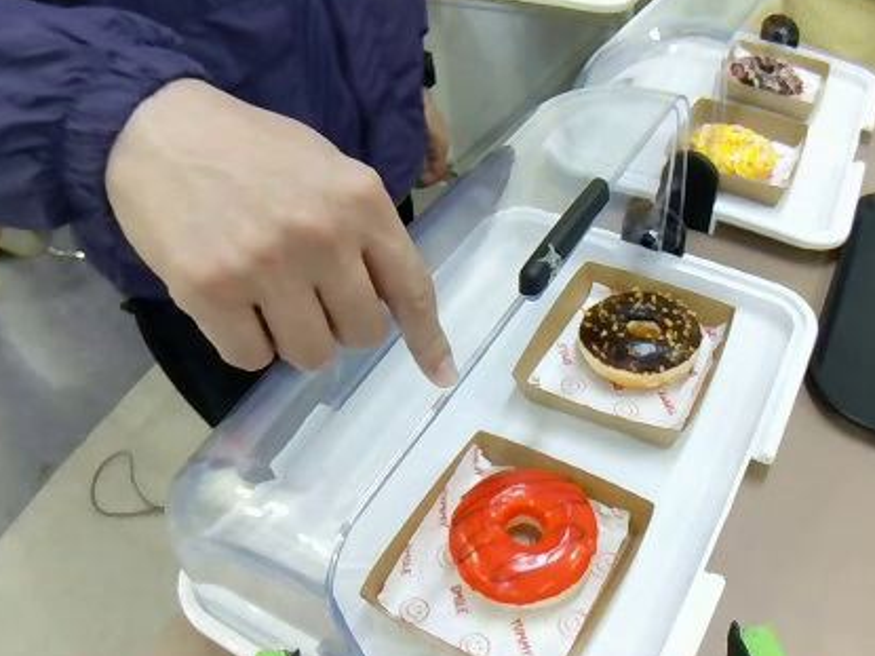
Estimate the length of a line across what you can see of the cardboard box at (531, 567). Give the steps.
Actual size ≈ 13.2 cm
Opposite edges: (415, 509), (605, 605)
Apparent size = √((605 - 415)² + (605 - 509)²) = 213 px
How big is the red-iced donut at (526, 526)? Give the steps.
Actual size ≈ 8.7 cm
Opposite edges: (450, 538), (595, 538)
Apparent size = 595 - 450 = 145 px
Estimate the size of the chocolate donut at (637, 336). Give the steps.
Actual size ≈ 9.4 cm
Opposite edges: (578, 338), (701, 338)
Apparent size = 701 - 578 = 123 px
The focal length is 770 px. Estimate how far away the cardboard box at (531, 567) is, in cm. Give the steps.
Depth = focal length × actual size / apparent size = 770 × 13.2 / 213 = 47.7 cm
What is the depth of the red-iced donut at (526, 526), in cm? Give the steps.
Depth = focal length × actual size / apparent size = 770 × 8.7 / 145 = 46.2 cm
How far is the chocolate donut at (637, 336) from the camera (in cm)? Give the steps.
Depth = focal length × actual size / apparent size = 770 × 9.4 / 123 = 58.8 cm
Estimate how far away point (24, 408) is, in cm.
189.6
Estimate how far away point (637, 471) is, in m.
0.52
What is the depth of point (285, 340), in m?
0.28
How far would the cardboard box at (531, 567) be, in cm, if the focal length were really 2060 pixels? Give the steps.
Depth = focal length × actual size / apparent size = 2060 × 13.2 / 213 = 127.7 cm
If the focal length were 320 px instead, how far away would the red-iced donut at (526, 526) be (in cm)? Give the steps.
Depth = focal length × actual size / apparent size = 320 × 8.7 / 145 = 19.2 cm
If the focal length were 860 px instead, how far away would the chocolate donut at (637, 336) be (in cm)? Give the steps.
Depth = focal length × actual size / apparent size = 860 × 9.4 / 123 = 65.7 cm
